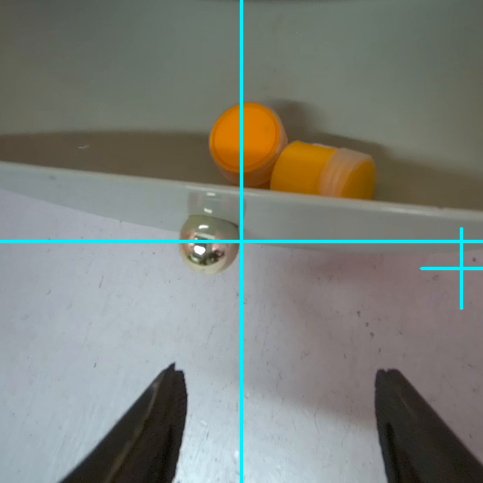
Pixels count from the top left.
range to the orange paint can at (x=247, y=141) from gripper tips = 3.4 inches
